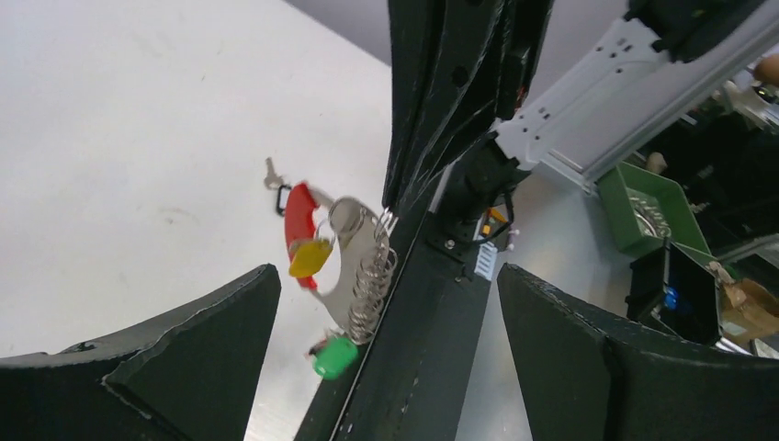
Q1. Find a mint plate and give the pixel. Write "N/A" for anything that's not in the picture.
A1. N/A

